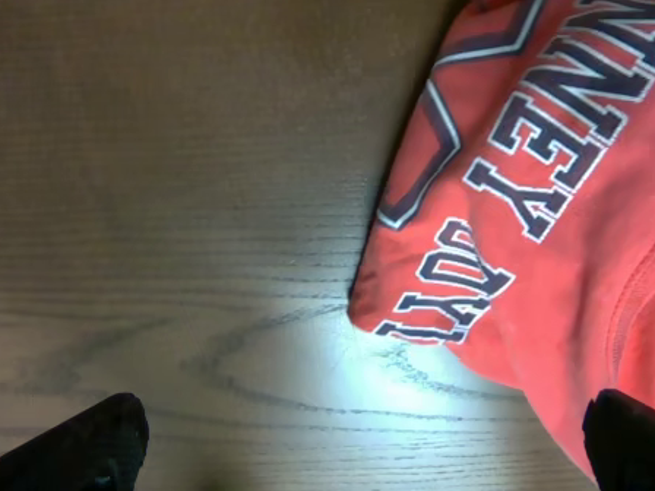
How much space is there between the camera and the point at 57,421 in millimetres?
309

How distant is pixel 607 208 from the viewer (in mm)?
173

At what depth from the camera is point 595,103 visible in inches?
6.56

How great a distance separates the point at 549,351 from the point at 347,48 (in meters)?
0.17

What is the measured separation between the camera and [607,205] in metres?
0.17

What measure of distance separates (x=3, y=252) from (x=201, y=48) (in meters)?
0.16

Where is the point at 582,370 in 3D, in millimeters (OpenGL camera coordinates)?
(107, -53, -190)

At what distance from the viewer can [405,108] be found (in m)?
0.24

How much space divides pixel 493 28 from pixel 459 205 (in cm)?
7.8

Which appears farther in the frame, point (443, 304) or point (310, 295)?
point (310, 295)

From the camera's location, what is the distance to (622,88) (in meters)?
0.16

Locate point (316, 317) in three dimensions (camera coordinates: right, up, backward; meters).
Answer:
(-0.006, -0.042, -0.274)

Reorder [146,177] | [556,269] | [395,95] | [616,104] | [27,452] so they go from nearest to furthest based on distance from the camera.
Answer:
[27,452], [616,104], [556,269], [395,95], [146,177]

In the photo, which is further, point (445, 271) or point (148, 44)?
point (148, 44)

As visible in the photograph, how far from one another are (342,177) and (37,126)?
0.517 feet

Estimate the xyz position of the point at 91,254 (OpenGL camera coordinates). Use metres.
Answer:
(-0.130, -0.005, -0.273)

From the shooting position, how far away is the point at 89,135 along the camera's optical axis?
253 mm

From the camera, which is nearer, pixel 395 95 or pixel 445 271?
pixel 445 271

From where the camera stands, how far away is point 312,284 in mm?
268

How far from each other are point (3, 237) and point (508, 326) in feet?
0.88

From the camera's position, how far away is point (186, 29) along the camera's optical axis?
0.23 meters

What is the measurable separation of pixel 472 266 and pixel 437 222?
0.083 feet

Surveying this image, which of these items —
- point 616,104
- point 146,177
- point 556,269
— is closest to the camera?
point 616,104
